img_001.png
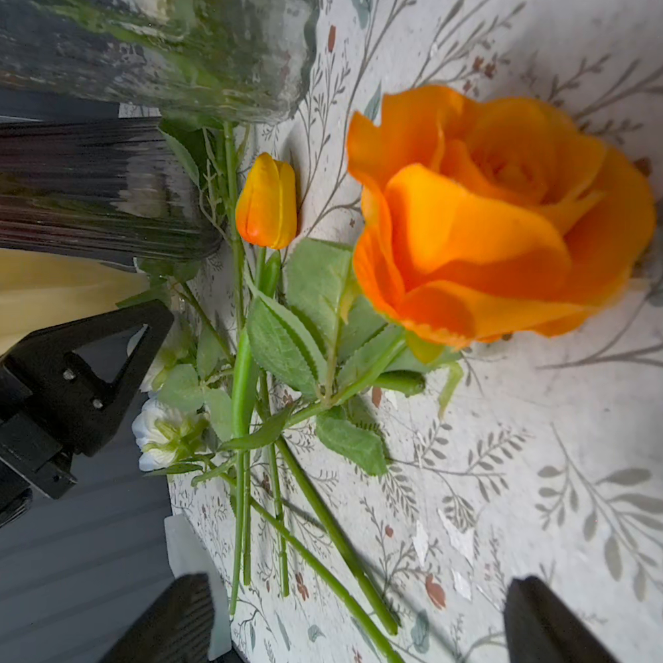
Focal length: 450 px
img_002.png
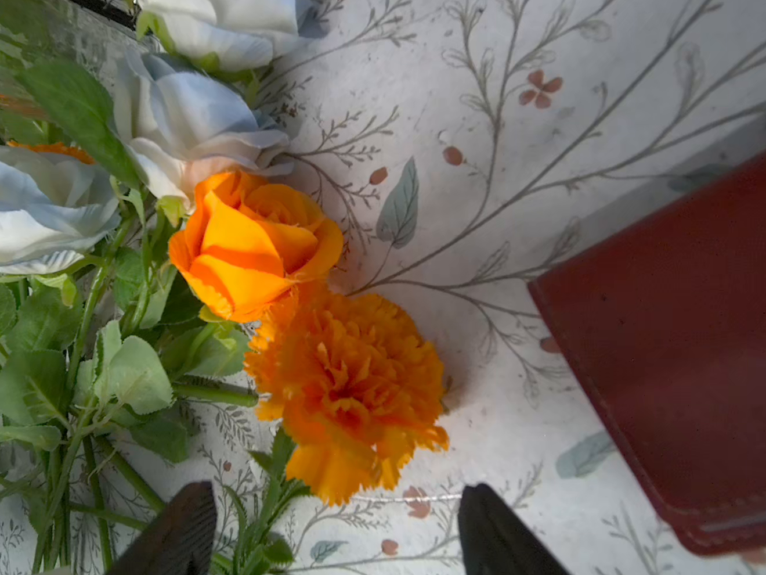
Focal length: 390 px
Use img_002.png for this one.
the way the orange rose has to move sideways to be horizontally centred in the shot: right.
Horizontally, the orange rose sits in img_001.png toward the right.
